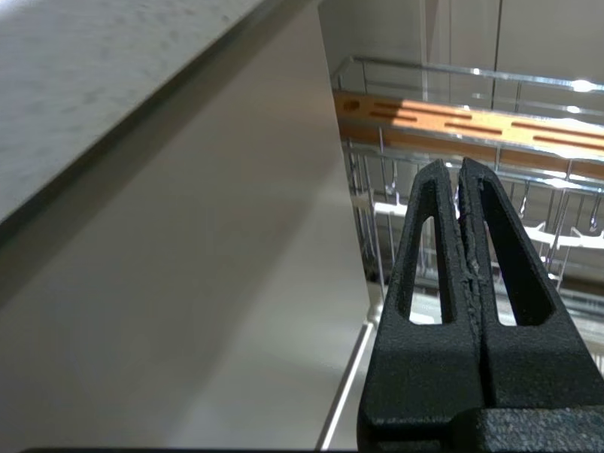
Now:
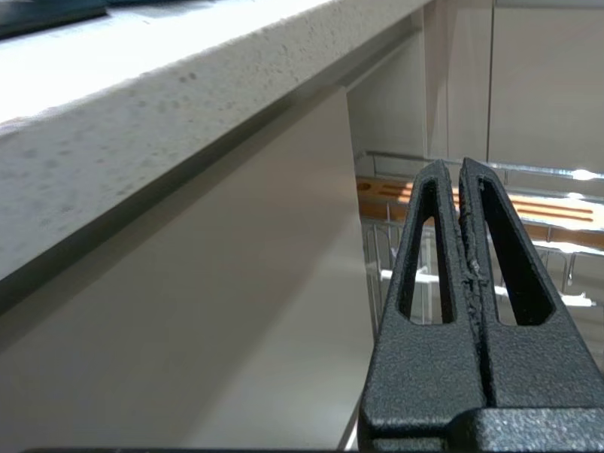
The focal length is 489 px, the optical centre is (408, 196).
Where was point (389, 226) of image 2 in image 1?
[383, 158]
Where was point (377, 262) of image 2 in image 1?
[369, 193]
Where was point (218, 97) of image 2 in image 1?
[59, 88]
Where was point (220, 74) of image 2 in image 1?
[55, 46]
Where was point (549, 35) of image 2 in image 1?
out of view
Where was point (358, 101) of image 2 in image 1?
out of view
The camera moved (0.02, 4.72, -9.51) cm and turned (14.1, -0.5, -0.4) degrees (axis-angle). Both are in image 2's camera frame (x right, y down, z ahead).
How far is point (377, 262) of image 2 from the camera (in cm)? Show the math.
Match in image 1: (369, 193)
Lens distortion: small
Without the rotation = (369, 193) rotated by (-14.1, 0.5, 0.4) degrees = (372, 315)
Disparity in y = 315 − 262 = 53 px
Pixels from centre = 315 − 196 = 119 px
Depth = (focal length × move down − pixels from centre × move ahead) / disparity = (489 × 4.72 − 119 × (-9.51)) / 53 = (2308.08 − (-1131.69)) / 53 = 3439.77 / 53 = 64.9 cm
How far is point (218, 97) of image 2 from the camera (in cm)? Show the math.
Match in image 1: (59, 88)
Lens distortion: small
Without the rotation = (59, 88) rotated by (-14.1, 0.5, 0.4) degrees = (74, 208)
Disparity in x = 74 − 218 = -144 px
Pixels from centre = 74 − 408 = -334 px
Depth = (focal length × move right − pixels from centre × move ahead) / disparity = (489 × 0.02 − (-334) × (-9.51)) / (-144) = (9.78 − 3176.34) / (-144) = -3166.56 / (-144) = 22.0 cm
